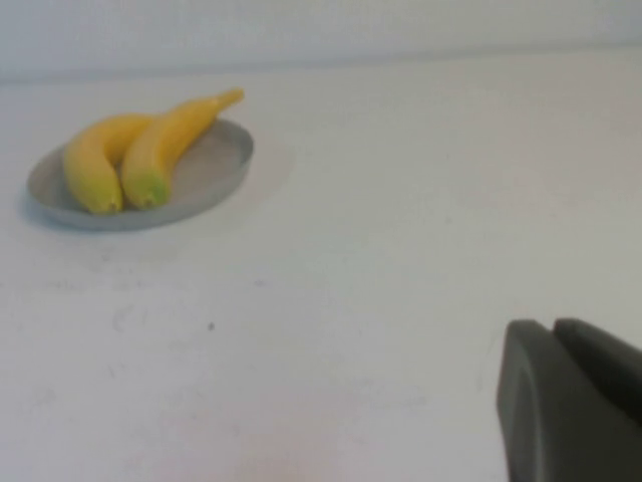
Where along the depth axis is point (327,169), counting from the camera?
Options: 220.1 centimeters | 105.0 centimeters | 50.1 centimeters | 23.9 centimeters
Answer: 50.1 centimeters
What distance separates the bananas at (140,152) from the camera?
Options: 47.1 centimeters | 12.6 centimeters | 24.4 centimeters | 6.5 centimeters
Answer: 47.1 centimeters
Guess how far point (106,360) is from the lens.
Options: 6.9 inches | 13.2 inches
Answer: 13.2 inches
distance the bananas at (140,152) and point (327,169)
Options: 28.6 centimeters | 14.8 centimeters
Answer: 14.8 centimeters
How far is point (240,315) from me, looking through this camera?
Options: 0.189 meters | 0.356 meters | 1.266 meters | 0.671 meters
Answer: 0.356 meters
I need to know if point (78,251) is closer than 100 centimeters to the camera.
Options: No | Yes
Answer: Yes
